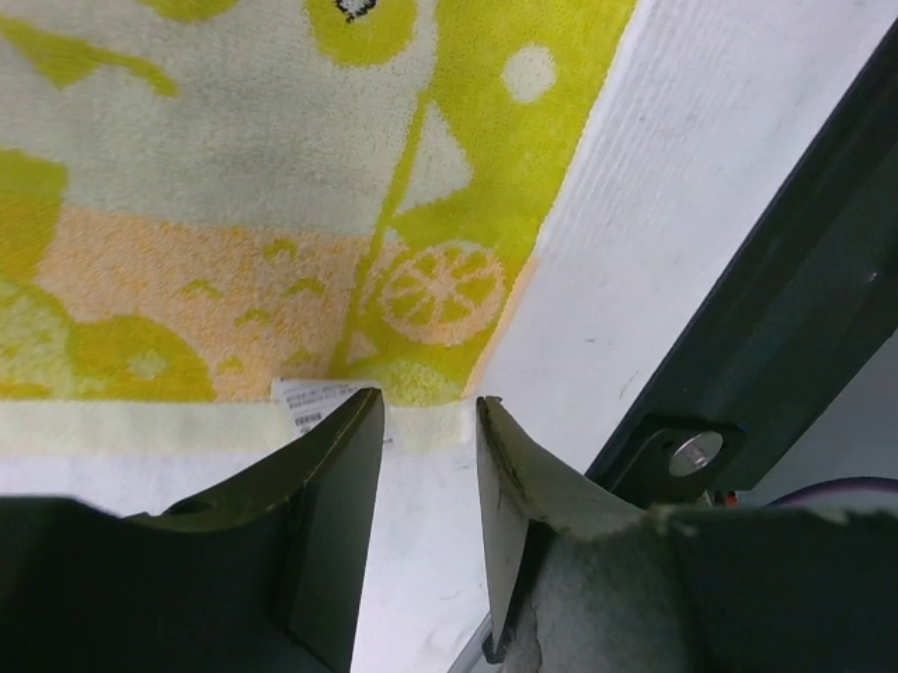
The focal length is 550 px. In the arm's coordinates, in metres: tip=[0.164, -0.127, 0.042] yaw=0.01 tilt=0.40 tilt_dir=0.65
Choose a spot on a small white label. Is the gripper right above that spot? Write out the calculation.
Small white label: pixel (306, 400)
Where the gripper would land: (400, 341)
Offset right in the image ≈ -0.031 m
Offset up in the image ≈ -0.014 m
Image right, in the arm's axes = (cos(yaw), sin(yaw)) = (cos(0.01), sin(0.01)) = (1.000, 0.010)
Image up, in the arm's axes = (-sin(yaw), cos(yaw)) = (-0.010, 1.000)
Move = offset right * image right + offset up * image up = -0.031 * (1.000, 0.010) + (-0.014) * (-0.010, 1.000) = (-0.031, -0.014) m
Target = tip + move = (0.164, -0.127) + (-0.031, -0.014) = (0.133, -0.141) m
Length of the move = sqrt((-0.031)^2 + (-0.014)^2) = 0.034 m
Lined up (within 0.02 m)? 0.034 >= 0.02, so no
